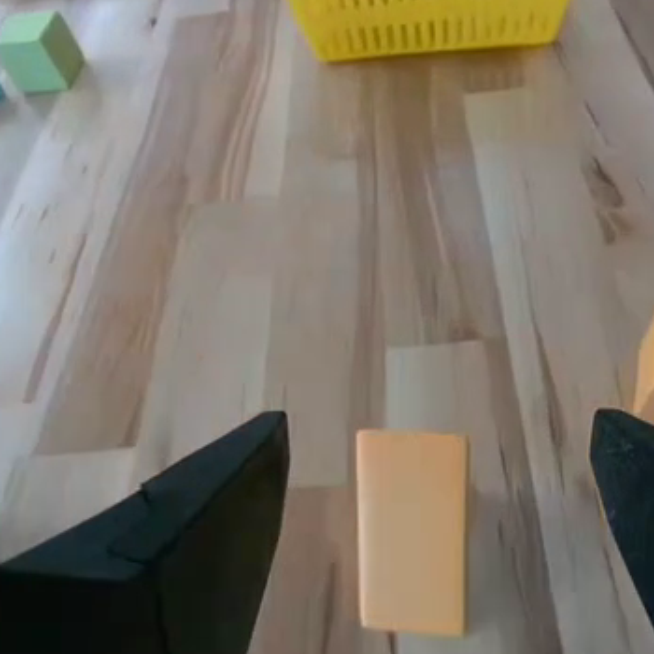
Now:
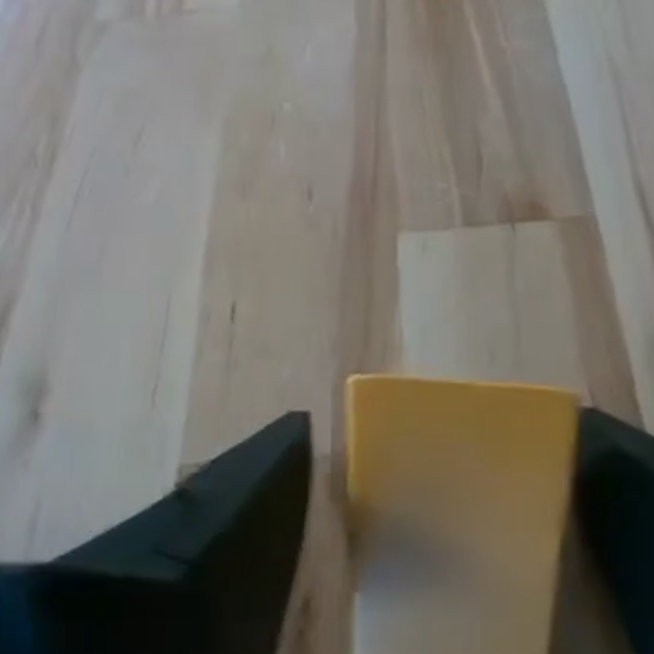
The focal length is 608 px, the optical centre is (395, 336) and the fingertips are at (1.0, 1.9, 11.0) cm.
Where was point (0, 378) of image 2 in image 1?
[140, 440]
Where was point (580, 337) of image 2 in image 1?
[494, 411]
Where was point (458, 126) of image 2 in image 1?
[424, 280]
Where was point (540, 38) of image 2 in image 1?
[477, 223]
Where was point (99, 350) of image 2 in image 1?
[203, 422]
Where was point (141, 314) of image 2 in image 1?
[227, 398]
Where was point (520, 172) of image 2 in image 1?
[461, 309]
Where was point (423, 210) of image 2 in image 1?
[401, 333]
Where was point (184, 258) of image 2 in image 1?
[252, 362]
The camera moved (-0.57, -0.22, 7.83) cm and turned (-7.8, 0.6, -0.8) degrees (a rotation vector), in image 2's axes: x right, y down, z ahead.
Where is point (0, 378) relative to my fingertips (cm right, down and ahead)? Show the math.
Same point in image 1: (140, 440)
Lens distortion: small
Corrected for the turn = (140, 440) rotated by (7.8, -0.6, 0.8) degrees = (135, 353)
Shift in x = 135 - 0 = 135 px
Pixels from centre = 135 - 395 = -260 px
Depth = (focal length * move right - pixels from centre * move ahead) / shift = (608 * (-0.57) - (-260) * 7.83) / 135 = (-346.56 - (-2035.8)) / 135 = 1689.24 / 135 = 12.5 cm
Right of the camera = (x - centre x) * depth / focal length = (0 - 395) * 12.5 / 608 = -8.1 cm
Down from the camera = (y - centre y) * depth / focal length = (378 - 336) * 12.5 / 608 = 0.9 cm
Offset = (right, down, depth) - fingertips = (-8.1, 0.9, 12.5) - (1.0, 1.9, 11.0) = (-9.1, -1.0, 1.5) cm
Would closing now pinch that exact spot? no
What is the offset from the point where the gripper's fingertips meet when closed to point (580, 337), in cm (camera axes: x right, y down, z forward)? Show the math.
Same point in image 1: (494, 411)
Lens distortion: small
Corrected for the turn = (494, 411) rotated by (7.8, -0.6, 0.8) degrees = (486, 329)
Shift in x = 486 - 580 = -94 px
Pixels from centre = 486 - 395 = 91 px
Depth = (focal length * move right - pixels from centre * move ahead) / shift = (608 * (-0.57) - 91 * 7.83) / (-94) = (-346.56 - 712.53) / (-94) = -1059.09 / (-94) = 11.3 cm
Right of the camera = (x - centre x) * depth / focal length = (580 - 395) * 11.3 / 608 = 3.4 cm
Down from the camera = (y - centre y) * depth / focal length = (337 - 336) * 11.3 / 608 = 0.0 cm
Offset = (right, down, depth) - fingertips = (3.4, 0.0, 11.3) - (1.0, 1.9, 11.0) = (2.4, -1.9, 0.3) cm
Would closing now pinch that exact spot? maybe
